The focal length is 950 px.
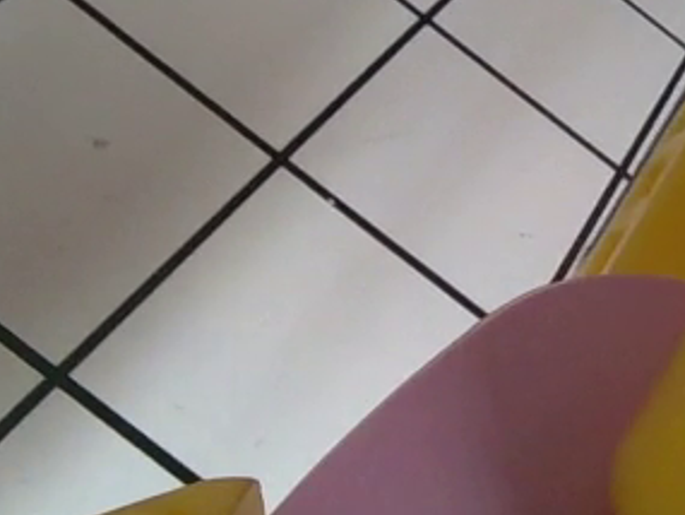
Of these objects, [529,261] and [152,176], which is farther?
[529,261]

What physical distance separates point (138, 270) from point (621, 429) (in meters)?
0.225

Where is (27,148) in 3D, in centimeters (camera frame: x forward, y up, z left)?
(29.2, 3.2, 9.0)

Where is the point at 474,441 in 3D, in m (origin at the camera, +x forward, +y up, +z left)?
(0.075, -0.014, -0.011)

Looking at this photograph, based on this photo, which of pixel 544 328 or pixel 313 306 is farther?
pixel 313 306

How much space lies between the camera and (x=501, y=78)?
14.79 inches

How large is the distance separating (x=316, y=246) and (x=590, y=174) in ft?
0.402

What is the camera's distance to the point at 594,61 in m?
0.399

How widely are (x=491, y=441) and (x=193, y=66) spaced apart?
27.0 cm

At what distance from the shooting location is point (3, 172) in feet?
0.938

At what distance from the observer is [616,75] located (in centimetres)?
39.9

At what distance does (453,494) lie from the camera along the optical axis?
75 mm

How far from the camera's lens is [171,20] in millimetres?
333

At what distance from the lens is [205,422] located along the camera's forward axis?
26.9 cm

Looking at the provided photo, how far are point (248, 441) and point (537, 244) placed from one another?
0.420ft

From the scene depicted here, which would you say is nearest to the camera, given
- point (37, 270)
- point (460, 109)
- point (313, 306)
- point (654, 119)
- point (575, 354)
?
point (575, 354)

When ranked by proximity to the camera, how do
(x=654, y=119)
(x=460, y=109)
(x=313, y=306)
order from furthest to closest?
(x=654, y=119), (x=460, y=109), (x=313, y=306)

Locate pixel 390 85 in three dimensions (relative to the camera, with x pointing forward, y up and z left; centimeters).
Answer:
(35.2, 6.4, -1.8)

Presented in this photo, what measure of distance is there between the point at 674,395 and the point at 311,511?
31 millimetres

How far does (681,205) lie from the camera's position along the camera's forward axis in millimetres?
108

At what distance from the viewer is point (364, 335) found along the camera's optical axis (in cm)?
29.7

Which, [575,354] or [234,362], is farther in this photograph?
[234,362]
